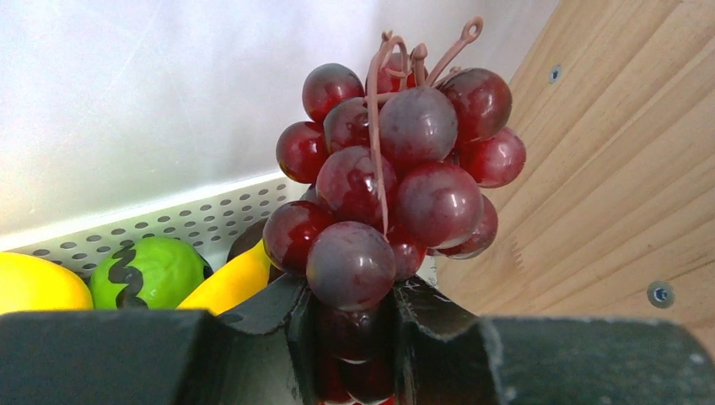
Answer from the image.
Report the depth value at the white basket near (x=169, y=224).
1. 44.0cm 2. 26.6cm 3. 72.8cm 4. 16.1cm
2. 26.6cm

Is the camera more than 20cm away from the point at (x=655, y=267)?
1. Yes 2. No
2. No

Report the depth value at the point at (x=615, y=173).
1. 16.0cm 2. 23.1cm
1. 16.0cm

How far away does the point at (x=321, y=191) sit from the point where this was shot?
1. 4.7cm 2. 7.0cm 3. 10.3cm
3. 10.3cm

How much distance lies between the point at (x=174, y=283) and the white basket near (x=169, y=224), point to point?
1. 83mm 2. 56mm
2. 56mm

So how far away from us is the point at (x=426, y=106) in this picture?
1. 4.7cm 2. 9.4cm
2. 9.4cm

